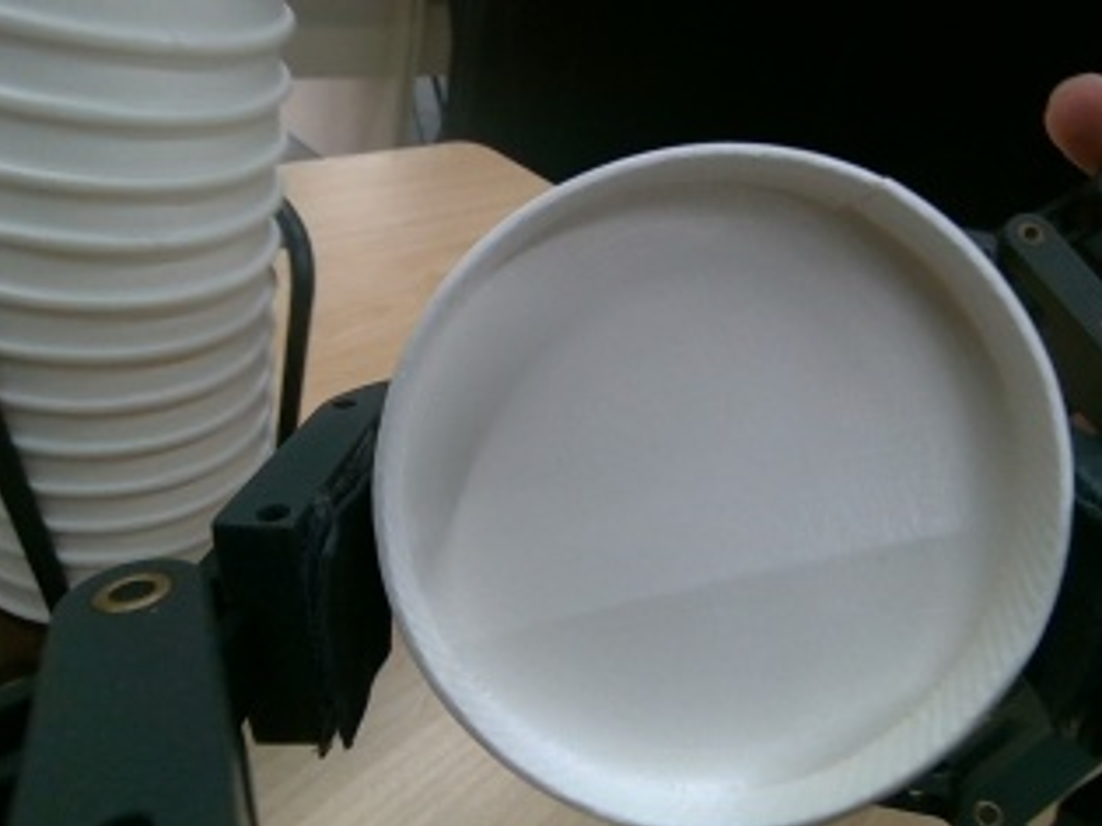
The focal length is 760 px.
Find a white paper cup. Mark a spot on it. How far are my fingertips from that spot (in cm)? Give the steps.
Where the fingertips would meet: pixel (658, 470), depth ≈ 11.4 cm
White paper cup: pixel (722, 481), depth ≈ 8.1 cm
Ahead = object depth - fingertip depth = 8.1 - 11.4 = -3.3 cm
Right of the fingertips ≈ 0.4 cm
Down from the fingertips ≈ -0.1 cm
Straight-line distance = √(ahead² + right² + down²) = √((-3.3)² + 0.4² + (-0.1)²) = 3.3 cm
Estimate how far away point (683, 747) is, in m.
0.08
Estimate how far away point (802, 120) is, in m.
1.14
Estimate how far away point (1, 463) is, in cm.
17.7
